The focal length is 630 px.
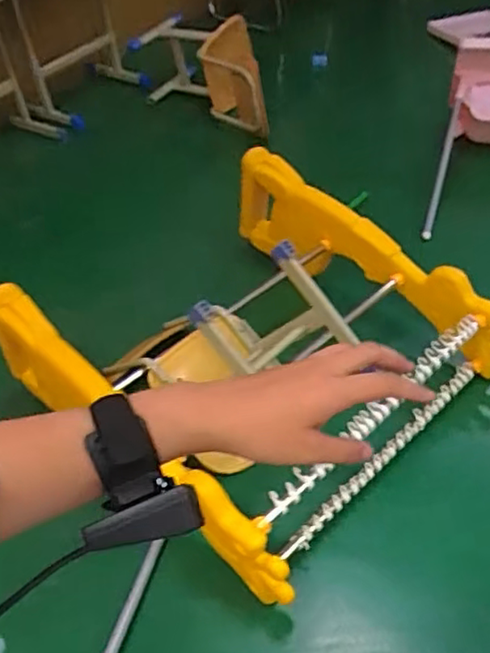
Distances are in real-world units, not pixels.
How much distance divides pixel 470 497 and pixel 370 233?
31.49 inches

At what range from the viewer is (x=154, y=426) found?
1.270 feet

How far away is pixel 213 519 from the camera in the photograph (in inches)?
49.75

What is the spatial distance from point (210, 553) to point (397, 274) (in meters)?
0.985

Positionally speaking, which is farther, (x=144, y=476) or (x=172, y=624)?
(x=172, y=624)

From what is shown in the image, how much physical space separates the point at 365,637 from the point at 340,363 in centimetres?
108.4

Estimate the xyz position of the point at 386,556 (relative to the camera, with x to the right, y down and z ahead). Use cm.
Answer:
(32.9, 53.8, 141.9)

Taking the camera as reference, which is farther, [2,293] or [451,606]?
[2,293]

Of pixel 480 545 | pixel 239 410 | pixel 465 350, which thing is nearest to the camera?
pixel 239 410

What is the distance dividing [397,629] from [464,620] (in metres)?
0.159

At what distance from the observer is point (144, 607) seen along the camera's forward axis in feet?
4.402

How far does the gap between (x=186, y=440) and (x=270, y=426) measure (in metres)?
0.053

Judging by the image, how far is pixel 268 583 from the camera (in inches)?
51.28

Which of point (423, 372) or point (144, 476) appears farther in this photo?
point (423, 372)

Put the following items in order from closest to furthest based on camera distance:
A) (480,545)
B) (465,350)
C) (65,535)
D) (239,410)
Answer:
(239,410), (65,535), (480,545), (465,350)

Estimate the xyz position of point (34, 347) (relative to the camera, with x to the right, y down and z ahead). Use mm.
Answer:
(-517, 56, 1618)

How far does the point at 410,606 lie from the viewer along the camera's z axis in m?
1.323

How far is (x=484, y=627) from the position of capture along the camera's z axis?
1.298m

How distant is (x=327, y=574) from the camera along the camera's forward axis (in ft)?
4.591

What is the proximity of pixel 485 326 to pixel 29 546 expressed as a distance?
1.253 m

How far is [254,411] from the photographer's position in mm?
392

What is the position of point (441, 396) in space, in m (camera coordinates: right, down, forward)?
(0.537, 0.191, 1.683)

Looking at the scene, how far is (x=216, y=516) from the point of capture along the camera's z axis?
1.274 metres
